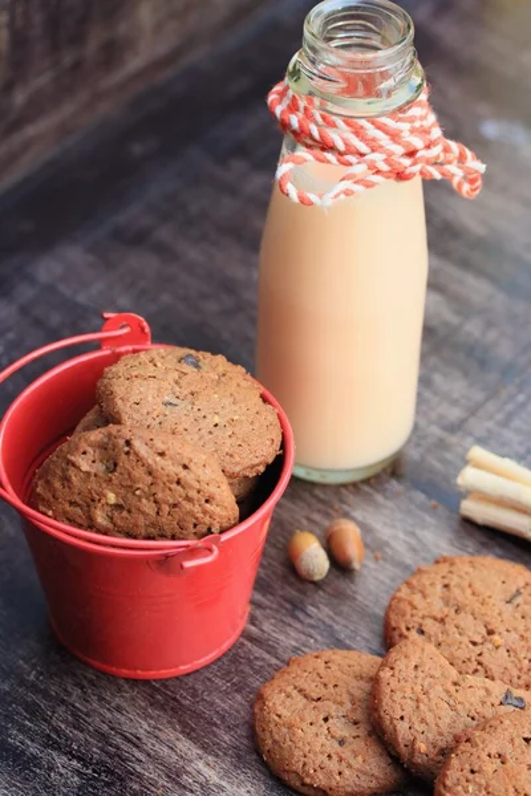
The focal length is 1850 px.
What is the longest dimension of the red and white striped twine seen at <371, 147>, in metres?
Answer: 0.075 metres.
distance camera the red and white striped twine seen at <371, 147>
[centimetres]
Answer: 68.5 centimetres.
